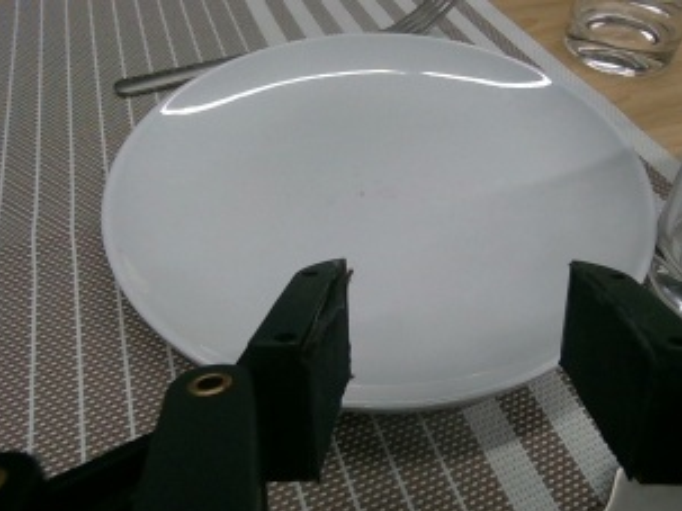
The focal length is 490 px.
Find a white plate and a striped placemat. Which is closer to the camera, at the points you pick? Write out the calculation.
White plate: pixel (395, 151), depth ~ 21.3 cm
Striped placemat: pixel (491, 469), depth ~ 13.6 cm
Depths: 13.6 < 21.3
Closer: striped placemat
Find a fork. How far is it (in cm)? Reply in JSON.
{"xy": [417, 21], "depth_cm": 30.0}
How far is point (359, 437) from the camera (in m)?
0.140
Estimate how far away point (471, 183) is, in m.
0.203
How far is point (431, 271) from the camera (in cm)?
17.3
